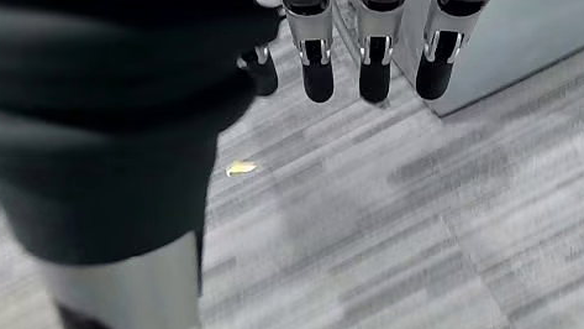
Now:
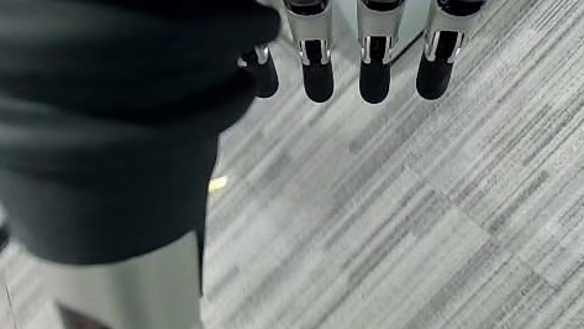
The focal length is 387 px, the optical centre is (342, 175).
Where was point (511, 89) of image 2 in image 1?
[575, 178]
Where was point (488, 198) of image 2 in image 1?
[518, 283]
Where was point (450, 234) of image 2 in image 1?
[466, 305]
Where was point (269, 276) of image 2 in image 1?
[264, 281]
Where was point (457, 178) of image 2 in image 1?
[490, 250]
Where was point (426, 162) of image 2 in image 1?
[463, 221]
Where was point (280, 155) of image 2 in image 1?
[315, 162]
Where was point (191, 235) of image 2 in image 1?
on the gripper
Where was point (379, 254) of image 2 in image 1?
[385, 299]
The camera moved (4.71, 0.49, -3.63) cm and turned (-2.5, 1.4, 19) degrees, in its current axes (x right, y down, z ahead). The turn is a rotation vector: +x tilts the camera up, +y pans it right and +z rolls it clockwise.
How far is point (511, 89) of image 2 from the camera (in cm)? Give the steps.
Same point in image 1: (575, 178)
Lens distortion: small
Without the rotation = (575, 178) rotated by (2.5, -1.4, -19) degrees = (549, 88)
Disparity in x = 549 - 511 = 38 px
Pixels from centre = 549 - 342 = 207 px
Depth = (focal length * move right - pixels from centre * move ahead) / disparity = (387 * 4.71 - 207 * (-3.63)) / 38 = (1822.77 - (-751.41)) / 38 = 2574.18 / 38 = 67.7 cm
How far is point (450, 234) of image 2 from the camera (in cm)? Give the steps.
Same point in image 1: (466, 305)
Lens distortion: small
Without the rotation = (466, 305) rotated by (2.5, -1.4, -19) degrees = (487, 241)
Disparity in x = 487 - 450 = 37 px
Pixels from centre = 487 - 342 = 145 px
Depth = (focal length * move right - pixels from centre * move ahead) / disparity = (387 * 4.71 - 145 * (-3.63)) / 37 = (1822.77 - (-526.35)) / 37 = 2349.12 / 37 = 63.5 cm
